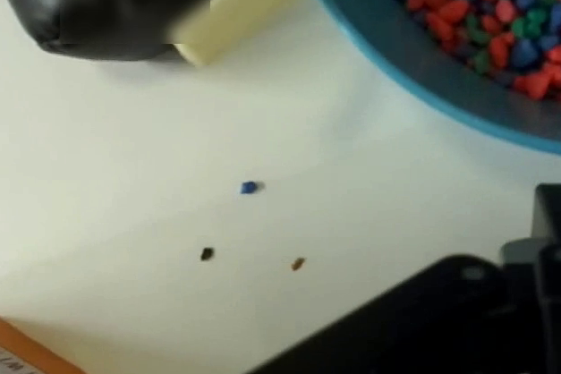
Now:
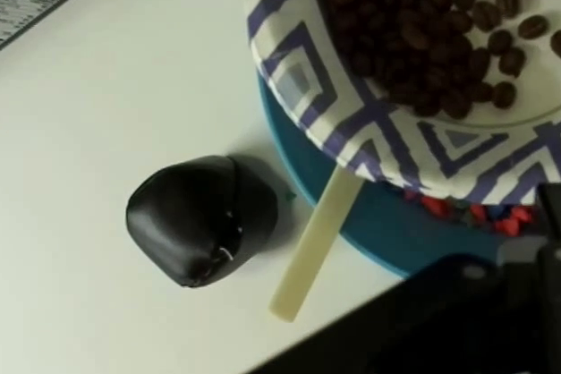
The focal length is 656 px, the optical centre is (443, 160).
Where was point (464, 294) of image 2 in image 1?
on the gripper
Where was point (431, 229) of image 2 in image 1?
[430, 55]
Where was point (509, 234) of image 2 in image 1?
[529, 99]
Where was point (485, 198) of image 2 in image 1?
out of view
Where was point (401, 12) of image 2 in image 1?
out of view
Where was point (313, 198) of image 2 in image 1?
out of view
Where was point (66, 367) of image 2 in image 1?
out of view
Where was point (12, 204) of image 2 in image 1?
out of view
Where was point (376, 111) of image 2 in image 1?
out of view
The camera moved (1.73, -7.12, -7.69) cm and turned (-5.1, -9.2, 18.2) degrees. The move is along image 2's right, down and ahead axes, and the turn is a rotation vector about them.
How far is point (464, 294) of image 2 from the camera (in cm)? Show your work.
Same point in image 1: it moves with the camera, so can't triangulate
Depth ≈ 11.3 cm
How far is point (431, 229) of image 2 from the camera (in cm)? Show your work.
Same point in image 1: (430, 55)
Lens distortion: small
Corrected for the turn = (430, 55) rotated by (5.1, 9.2, -18.2) degrees = (492, -13)
Disparity in y = -13 - 229 = -242 px
Pixels from centre = -13 - 160 = -173 px
Depth = (focal length * move down - pixels from centre * move ahead) / disparity = (656 * (-7.12) - (-173) * (-7.69)) / (-242) = (-4670.72 - 1330.37) / (-242) = -6001.09 / (-242) = 24.8 cm
